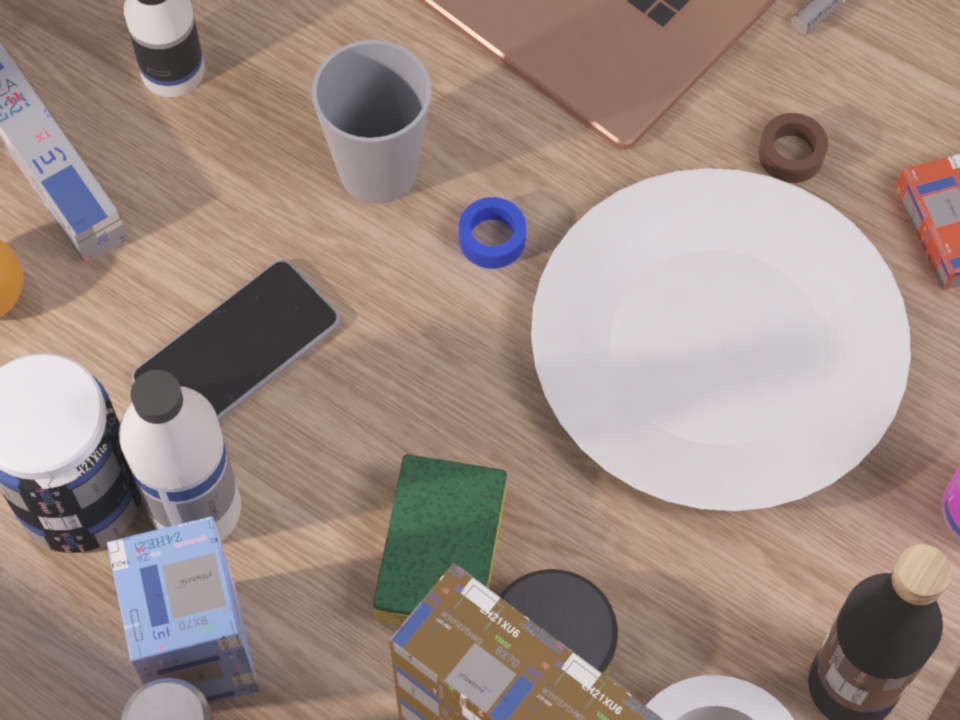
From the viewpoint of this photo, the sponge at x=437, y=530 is 4.4 ft away.
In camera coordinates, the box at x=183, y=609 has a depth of 4.0 ft.
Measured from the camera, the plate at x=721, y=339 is 4.7 ft away.
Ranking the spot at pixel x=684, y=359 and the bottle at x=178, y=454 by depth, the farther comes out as the spot at pixel x=684, y=359.
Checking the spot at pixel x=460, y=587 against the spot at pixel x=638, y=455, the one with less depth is the spot at pixel x=460, y=587.
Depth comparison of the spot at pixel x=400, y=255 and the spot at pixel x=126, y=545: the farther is the spot at pixel x=400, y=255.
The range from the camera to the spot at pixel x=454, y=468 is 4.5 ft.
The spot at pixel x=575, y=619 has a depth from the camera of 4.3 ft.
